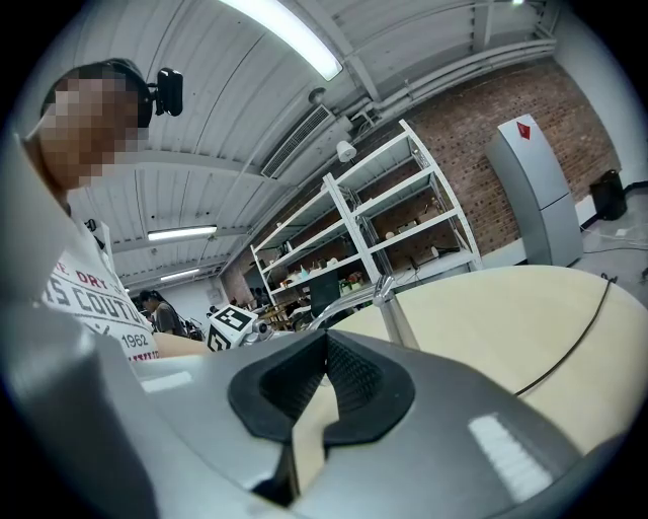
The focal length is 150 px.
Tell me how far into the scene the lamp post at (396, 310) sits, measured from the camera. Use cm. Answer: The camera is 14.0 cm from the lamp post at (396, 310).
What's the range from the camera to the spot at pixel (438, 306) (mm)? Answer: Approximately 466 mm.
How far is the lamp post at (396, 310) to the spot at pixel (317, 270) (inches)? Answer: Estimated: 76.6 in.
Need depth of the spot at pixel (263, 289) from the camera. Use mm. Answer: Estimated at 3243 mm.
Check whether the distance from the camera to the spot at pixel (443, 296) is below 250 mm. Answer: No
